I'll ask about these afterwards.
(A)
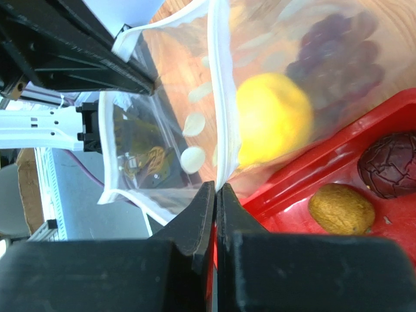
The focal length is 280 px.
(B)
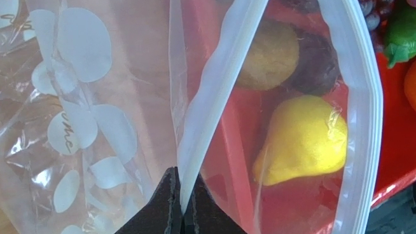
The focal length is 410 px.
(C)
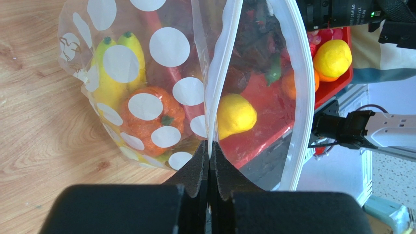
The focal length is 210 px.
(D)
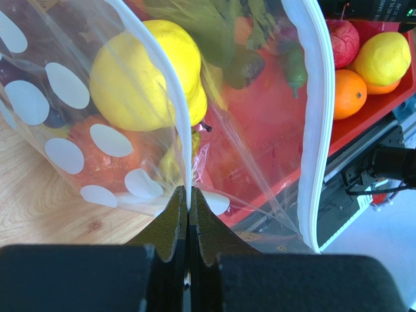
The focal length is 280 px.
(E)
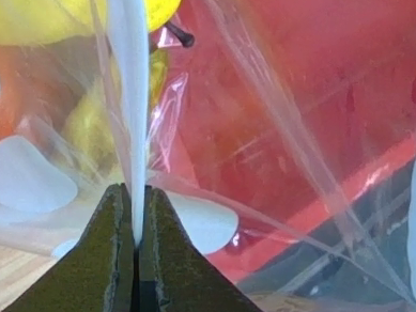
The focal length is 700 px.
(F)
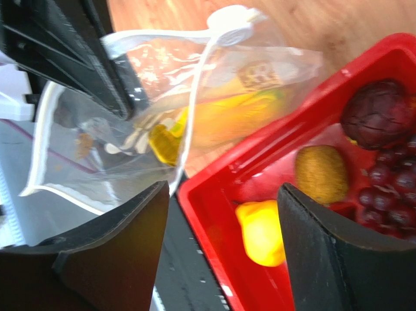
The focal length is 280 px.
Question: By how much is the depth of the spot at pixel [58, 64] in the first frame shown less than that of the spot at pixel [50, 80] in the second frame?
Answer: 79 mm

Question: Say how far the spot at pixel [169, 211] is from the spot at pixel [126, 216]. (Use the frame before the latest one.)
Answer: approx. 10 mm

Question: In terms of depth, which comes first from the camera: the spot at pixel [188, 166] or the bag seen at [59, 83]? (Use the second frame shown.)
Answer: the spot at pixel [188, 166]

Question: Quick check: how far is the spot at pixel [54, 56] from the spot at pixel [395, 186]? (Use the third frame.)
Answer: approx. 3060 mm

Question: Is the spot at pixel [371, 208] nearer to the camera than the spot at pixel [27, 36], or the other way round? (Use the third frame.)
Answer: the spot at pixel [27, 36]

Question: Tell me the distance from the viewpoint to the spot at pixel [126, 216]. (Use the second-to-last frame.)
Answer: approx. 125 mm

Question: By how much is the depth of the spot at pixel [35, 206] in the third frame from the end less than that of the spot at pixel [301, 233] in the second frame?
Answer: 57 mm

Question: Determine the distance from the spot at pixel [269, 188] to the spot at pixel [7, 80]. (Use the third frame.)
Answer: approx. 515 mm

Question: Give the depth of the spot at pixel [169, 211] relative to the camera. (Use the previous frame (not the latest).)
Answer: approx. 132 mm

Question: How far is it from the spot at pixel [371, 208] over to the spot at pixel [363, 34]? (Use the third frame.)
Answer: approx. 3200 mm

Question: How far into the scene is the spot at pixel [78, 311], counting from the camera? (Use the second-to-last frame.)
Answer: approx. 84 mm

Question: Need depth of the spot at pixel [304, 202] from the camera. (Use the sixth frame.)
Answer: approx. 105 mm

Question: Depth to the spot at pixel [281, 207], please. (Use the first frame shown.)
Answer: approx. 385 mm

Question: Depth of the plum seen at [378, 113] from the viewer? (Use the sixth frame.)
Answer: approx. 246 mm

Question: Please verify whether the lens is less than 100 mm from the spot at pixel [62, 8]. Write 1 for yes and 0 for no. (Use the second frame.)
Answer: 0

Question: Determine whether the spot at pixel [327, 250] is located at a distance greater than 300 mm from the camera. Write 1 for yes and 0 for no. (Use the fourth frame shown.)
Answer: 1

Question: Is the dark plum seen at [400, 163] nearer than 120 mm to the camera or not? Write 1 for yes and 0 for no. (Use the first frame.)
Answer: 0

